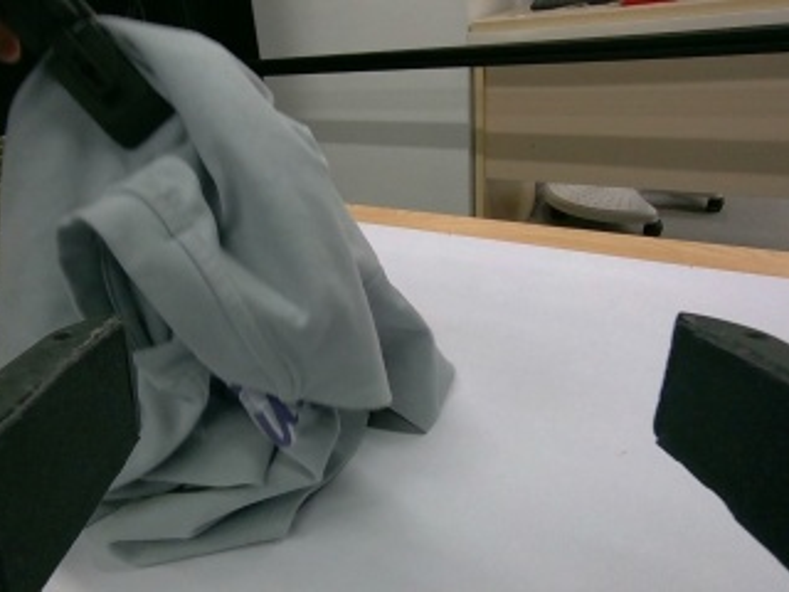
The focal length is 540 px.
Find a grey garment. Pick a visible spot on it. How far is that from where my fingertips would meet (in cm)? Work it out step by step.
Where the fingertips would meet: at (389, 327), depth: about 11.2 cm
Grey garment: at (188, 235), depth: about 17.5 cm
Ahead = object depth - fingertip depth = 17.5 - 11.2 = 6.3 cm
Right of the fingertips: about -6.0 cm
Down from the fingertips: about -2.6 cm
Total distance = sqrt(ahead^2 + right^2 + down^2) = sqrt(6.3^2 + (-6.0)^2 + (-2.6)^2) = 9.1 cm
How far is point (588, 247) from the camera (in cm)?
49.5
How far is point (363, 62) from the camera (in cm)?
125.7
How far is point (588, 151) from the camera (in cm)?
137.9
